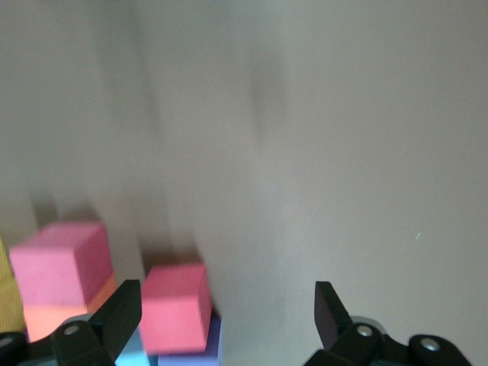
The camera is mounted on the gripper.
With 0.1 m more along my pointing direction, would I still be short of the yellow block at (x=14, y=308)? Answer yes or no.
yes
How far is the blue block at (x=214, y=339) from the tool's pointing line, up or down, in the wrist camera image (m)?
0.110 m down
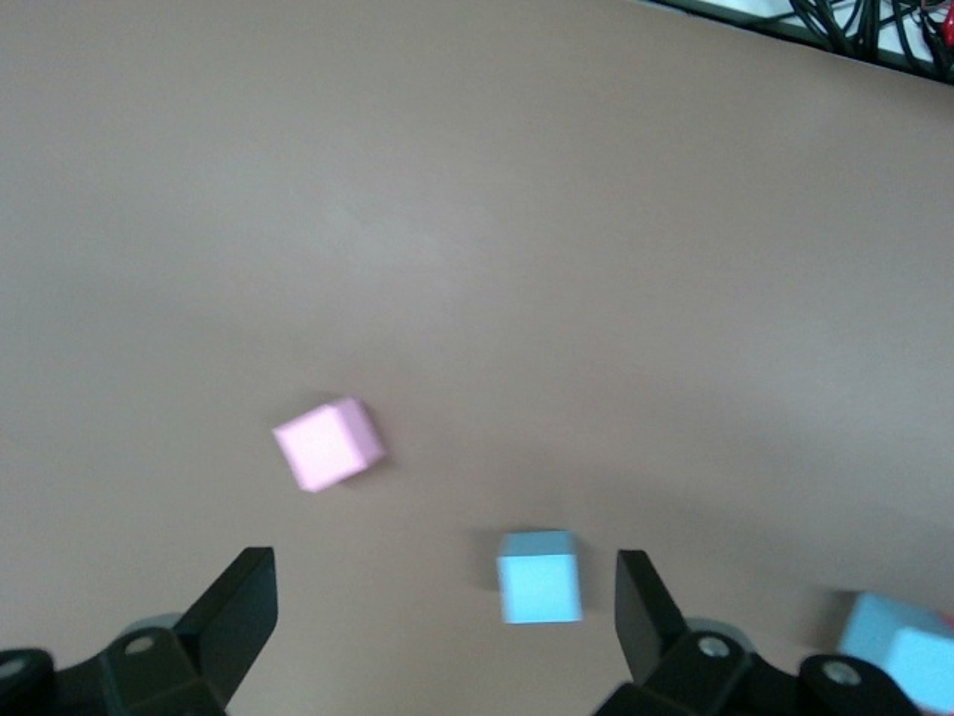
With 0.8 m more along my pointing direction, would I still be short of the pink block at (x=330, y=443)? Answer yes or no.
no
